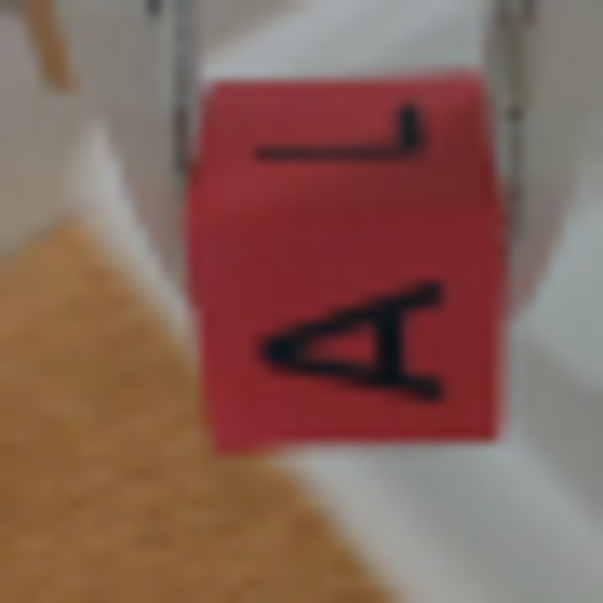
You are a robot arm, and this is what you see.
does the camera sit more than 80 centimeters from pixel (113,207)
No

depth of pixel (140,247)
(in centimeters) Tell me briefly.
Looking through the camera, pixel (140,247) is about 30.7 centimeters away.

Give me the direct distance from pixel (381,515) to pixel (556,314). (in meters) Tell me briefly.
The distance separating pixel (381,515) and pixel (556,314) is roughly 0.134 meters.

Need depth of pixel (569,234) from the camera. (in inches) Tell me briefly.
From the lens, pixel (569,234) is about 15.7 inches away.

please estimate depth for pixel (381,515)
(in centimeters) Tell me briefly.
The distance from the camera to pixel (381,515) is 27.1 centimeters.

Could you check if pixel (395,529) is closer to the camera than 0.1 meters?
No

